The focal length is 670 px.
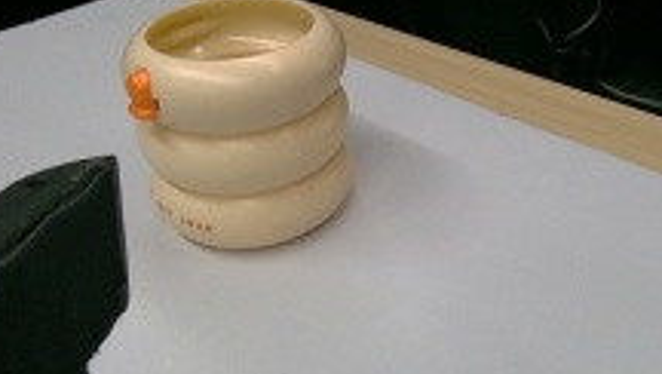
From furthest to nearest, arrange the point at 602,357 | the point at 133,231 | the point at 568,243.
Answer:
the point at 133,231 → the point at 568,243 → the point at 602,357

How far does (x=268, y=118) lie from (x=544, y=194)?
6.15 inches

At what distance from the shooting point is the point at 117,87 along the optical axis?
18.93 inches

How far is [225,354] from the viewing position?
0.282 metres

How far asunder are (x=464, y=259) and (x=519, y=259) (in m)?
0.026

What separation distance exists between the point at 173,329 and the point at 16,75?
30.6 cm

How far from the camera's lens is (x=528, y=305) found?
0.287 m

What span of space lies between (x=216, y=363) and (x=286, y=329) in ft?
0.102

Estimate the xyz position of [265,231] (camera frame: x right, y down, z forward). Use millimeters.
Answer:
(-30, 20, 318)

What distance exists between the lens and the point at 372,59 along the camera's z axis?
54.3 centimetres

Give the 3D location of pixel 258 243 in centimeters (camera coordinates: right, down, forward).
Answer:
(-3.3, 2.6, 32.2)

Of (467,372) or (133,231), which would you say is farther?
(133,231)

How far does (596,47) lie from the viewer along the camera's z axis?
5.460 ft

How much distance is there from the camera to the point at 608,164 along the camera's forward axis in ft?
1.198

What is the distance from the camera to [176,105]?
27.8cm

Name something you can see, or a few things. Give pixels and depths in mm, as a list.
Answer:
- cream cup [237,118]: 281 mm

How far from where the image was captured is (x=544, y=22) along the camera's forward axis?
155.9 centimetres

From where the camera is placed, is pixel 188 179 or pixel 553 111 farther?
pixel 553 111
